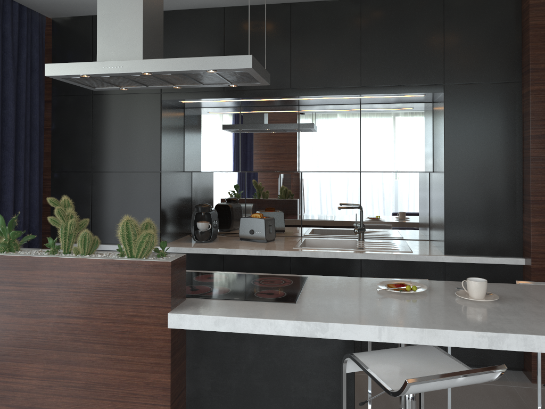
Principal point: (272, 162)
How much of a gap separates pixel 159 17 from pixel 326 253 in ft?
6.23

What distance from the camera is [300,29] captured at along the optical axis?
11.1 feet

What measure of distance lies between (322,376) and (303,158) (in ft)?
6.83

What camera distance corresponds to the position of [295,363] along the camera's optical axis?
202 cm

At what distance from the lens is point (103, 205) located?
144 inches

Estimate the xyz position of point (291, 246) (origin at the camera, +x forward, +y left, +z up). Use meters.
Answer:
(3.53, -0.15, -0.63)

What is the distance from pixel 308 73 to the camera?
3374 mm

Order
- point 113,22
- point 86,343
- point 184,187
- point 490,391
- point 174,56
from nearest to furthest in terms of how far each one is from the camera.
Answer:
point 86,343 → point 113,22 → point 490,391 → point 174,56 → point 184,187

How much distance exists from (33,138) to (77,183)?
1.55 feet

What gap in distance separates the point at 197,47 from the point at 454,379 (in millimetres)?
2812

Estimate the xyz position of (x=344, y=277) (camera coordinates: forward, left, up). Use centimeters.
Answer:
(253, -39, -62)

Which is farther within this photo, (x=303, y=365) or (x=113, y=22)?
(x=113, y=22)

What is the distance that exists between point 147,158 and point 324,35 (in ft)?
5.26

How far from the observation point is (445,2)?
321 centimetres

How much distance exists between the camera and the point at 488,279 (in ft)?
10.3

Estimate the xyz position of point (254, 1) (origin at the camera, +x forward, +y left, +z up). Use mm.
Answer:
(3399, 129, 1161)

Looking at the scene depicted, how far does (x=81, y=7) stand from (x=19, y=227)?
5.53 ft

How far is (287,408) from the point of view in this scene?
6.62ft

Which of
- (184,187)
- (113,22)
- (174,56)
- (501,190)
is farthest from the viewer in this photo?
(184,187)

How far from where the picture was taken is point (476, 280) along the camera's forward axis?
2.16 m

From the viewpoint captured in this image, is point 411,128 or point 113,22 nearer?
point 113,22

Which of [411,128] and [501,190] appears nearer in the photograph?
[501,190]

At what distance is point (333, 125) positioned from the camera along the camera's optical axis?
3811 millimetres
